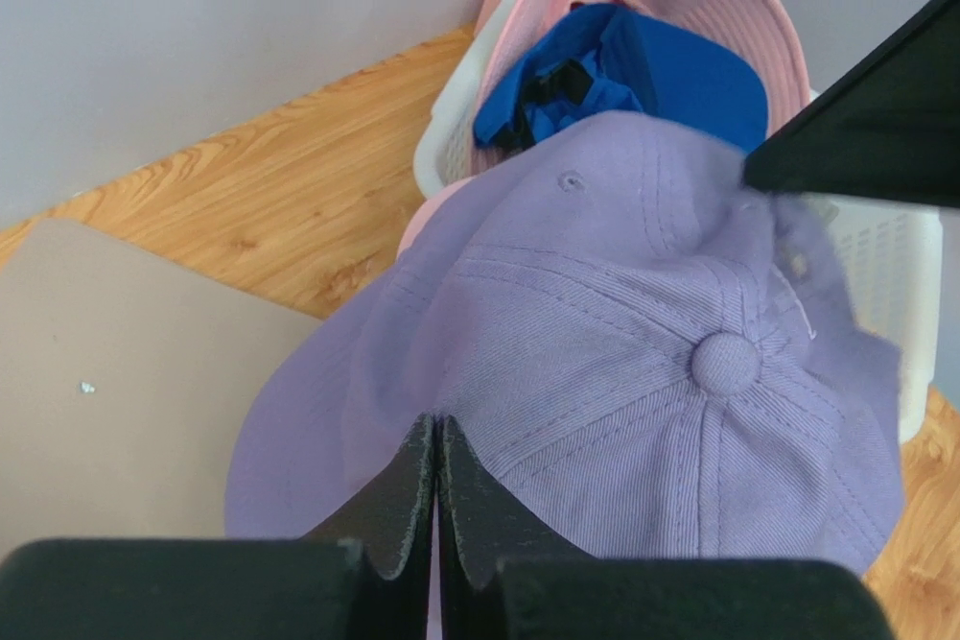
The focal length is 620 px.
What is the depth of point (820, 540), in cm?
16.1
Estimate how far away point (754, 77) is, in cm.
44.1
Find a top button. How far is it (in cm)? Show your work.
Pixel: (727, 353)
Opposite edges: (691, 364), (760, 364)
Apparent span = 760 - 691 = 69 px
Actual span ~ 1.9 cm
Distance = focal length * actual span / apparent span = 620 * 1.9 / 69 = 17.1 cm
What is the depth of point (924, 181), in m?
0.183
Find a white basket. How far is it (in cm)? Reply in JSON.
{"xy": [885, 233], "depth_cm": 46.8}
